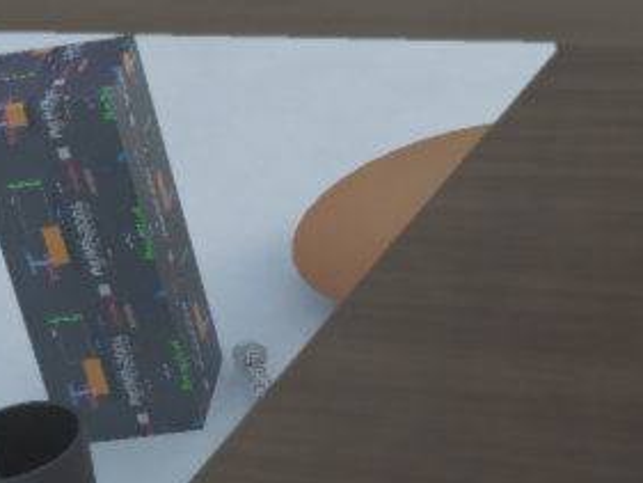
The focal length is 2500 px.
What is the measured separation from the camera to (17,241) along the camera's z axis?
1276 millimetres

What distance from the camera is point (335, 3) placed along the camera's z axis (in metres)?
0.340

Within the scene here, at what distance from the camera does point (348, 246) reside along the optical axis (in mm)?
1442

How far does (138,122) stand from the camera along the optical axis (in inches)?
50.20

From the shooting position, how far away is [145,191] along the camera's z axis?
1.271 meters

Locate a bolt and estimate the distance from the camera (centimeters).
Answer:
[252, 362], 134.3 centimeters

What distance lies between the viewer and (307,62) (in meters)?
1.709

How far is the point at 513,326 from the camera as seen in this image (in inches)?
20.32

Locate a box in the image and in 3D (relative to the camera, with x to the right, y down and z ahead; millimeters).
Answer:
(94,236), at (-114, -2, 1269)

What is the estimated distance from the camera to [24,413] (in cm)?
118.8
